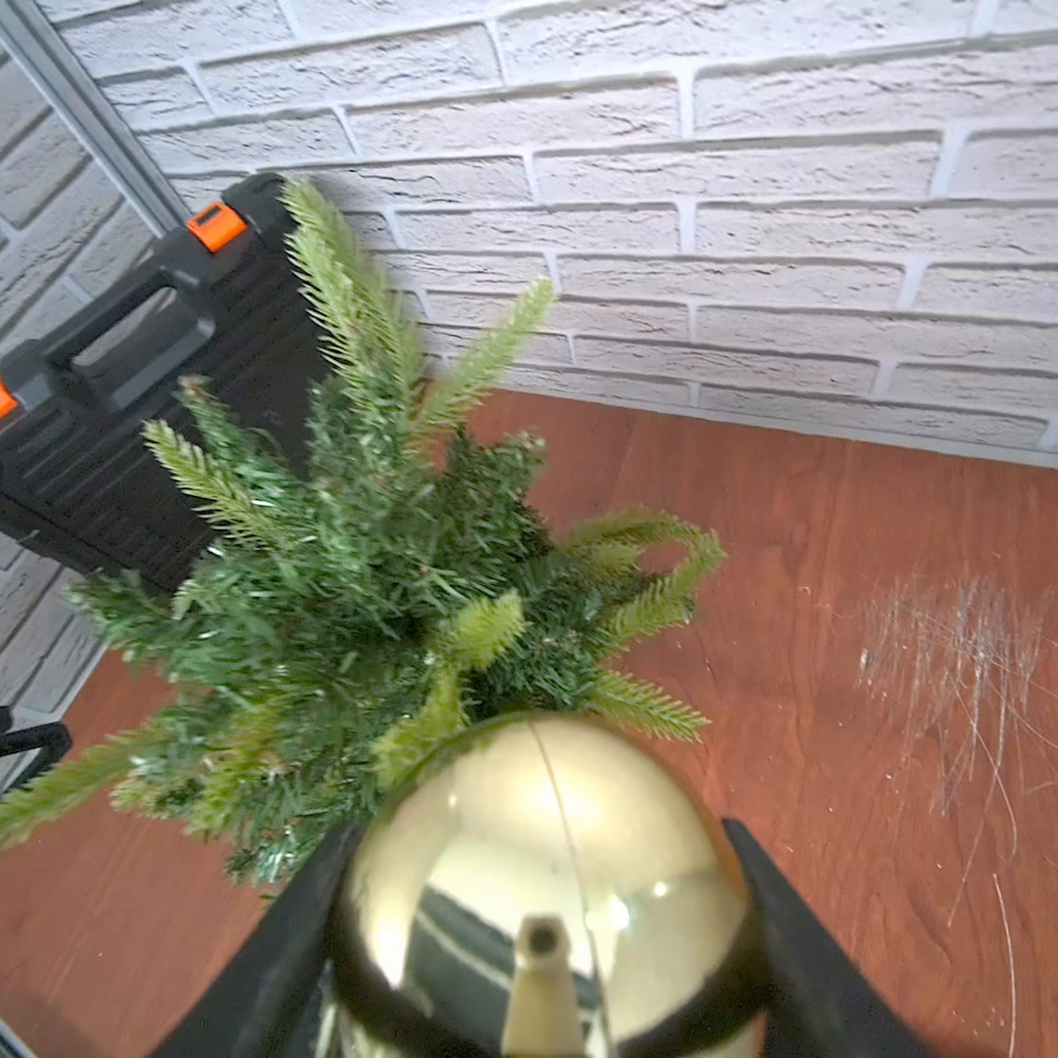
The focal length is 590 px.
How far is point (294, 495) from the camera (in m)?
0.22
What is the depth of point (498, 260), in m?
0.59
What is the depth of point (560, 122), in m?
0.46
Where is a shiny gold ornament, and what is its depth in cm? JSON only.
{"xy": [548, 920], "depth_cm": 6.3}
